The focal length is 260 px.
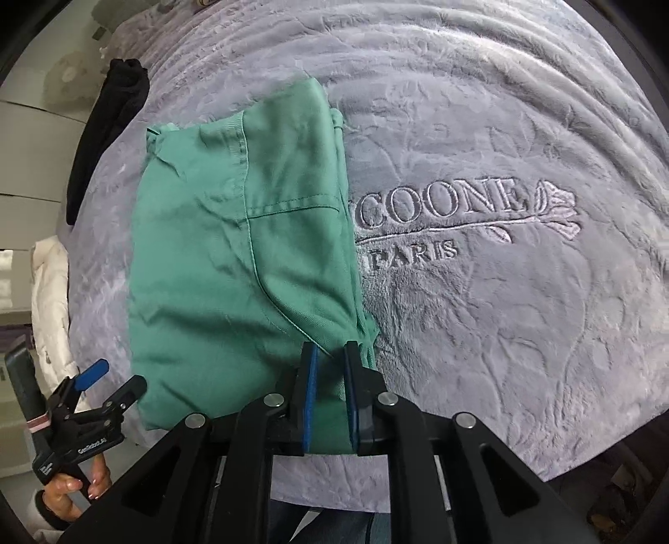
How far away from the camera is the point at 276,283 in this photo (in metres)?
0.17

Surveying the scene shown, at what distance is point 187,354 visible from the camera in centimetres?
19.9

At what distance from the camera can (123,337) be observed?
1.022ft

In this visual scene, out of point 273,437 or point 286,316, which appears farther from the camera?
point 286,316

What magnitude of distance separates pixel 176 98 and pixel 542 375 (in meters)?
0.61

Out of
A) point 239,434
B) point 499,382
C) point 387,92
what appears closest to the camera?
point 239,434

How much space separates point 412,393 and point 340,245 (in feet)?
0.38

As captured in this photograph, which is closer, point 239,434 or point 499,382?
point 239,434

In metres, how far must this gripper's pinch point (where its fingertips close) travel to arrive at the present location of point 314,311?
0.04

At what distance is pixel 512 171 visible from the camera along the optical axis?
0.510 feet

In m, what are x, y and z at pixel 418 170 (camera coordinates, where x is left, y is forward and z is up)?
(-0.070, 0.184, 0.092)

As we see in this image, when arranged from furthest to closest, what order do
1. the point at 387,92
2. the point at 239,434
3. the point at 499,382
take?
the point at 387,92
the point at 499,382
the point at 239,434

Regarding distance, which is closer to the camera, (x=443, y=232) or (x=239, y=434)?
(x=239, y=434)

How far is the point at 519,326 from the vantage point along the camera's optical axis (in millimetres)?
142

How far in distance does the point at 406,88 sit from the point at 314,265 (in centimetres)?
19.7

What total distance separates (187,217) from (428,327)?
0.23 meters

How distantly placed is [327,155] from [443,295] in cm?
12.9

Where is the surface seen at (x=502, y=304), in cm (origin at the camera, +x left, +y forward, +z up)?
(-11.9, 14.9, -1.4)

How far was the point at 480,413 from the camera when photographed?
143 mm

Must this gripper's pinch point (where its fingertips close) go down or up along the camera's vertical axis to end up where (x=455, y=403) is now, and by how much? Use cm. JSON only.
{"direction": "down", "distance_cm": 4.7}

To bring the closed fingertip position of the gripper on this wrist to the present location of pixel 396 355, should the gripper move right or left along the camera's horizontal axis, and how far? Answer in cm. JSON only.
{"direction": "right", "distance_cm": 4.5}

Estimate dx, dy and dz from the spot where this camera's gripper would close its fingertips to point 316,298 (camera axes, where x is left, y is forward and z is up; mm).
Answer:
(11, 33, 27)

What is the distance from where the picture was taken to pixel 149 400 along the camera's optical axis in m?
0.20

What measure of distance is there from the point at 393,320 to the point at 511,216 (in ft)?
0.40

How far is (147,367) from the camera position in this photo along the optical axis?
0.681 feet

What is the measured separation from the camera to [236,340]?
0.600ft

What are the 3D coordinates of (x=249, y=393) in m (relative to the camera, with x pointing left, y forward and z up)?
(0.062, 0.175, -0.082)
